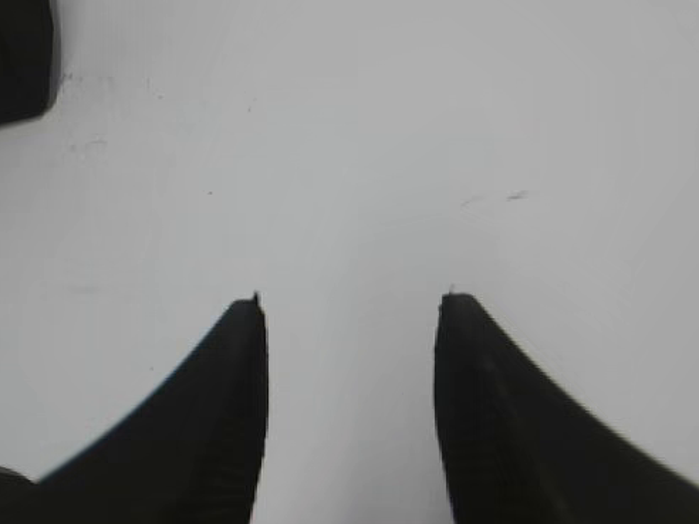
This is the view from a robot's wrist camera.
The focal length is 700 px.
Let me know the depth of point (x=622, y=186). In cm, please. 35.9 centimeters.
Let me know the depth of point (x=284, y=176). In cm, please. 36.6 centimeters.
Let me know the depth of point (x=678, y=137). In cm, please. 37.1 centimeters.
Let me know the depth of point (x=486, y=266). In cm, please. 34.1 centimeters.
